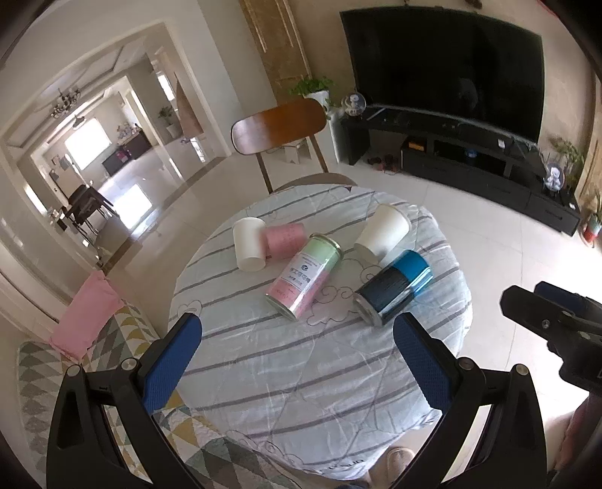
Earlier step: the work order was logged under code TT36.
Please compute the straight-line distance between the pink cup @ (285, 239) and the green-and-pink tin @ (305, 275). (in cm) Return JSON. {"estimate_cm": 9}
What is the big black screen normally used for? watching shows and films
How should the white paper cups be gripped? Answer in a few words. gently, to avoid crushing them
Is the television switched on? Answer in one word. No
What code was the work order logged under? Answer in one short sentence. The work order was logged under code TT36.
